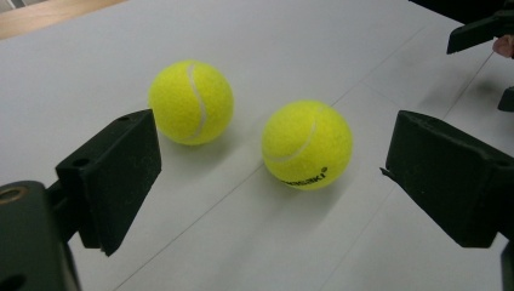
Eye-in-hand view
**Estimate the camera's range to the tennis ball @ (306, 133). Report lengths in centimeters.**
Approx. 17.0 cm.

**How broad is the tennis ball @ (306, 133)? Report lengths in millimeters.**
Approx. 61 mm.

